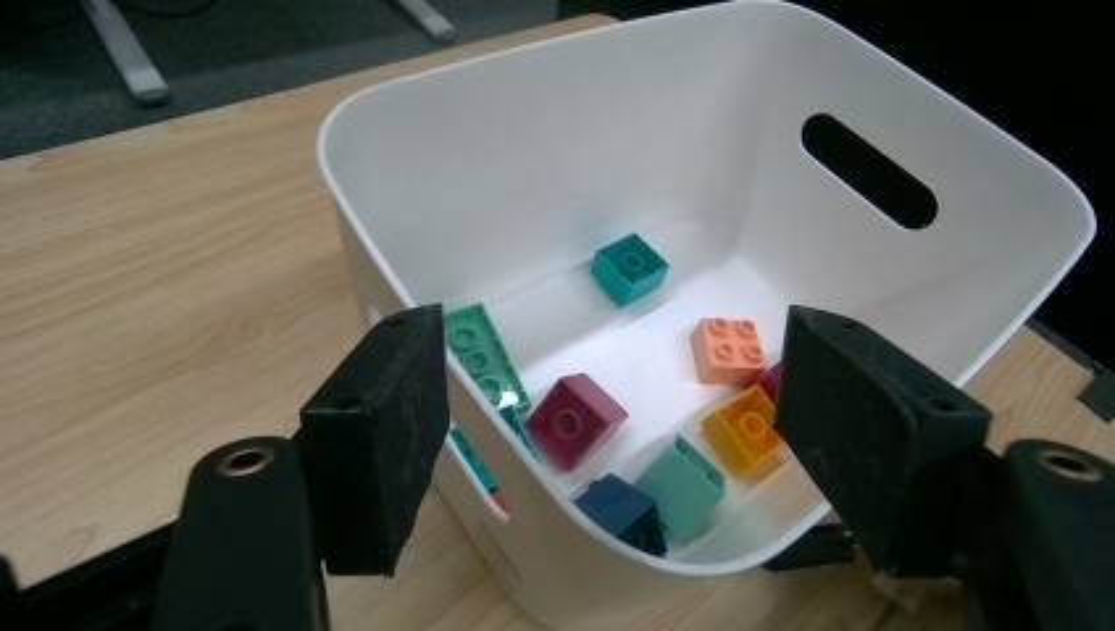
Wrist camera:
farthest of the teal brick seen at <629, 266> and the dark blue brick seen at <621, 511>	the teal brick
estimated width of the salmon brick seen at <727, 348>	1.5 in
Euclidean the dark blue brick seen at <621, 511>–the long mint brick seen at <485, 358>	3.7 in
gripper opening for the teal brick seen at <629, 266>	1.5 in
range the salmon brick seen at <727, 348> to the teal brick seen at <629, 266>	2.8 in
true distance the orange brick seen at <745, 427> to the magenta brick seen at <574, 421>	3.6 in
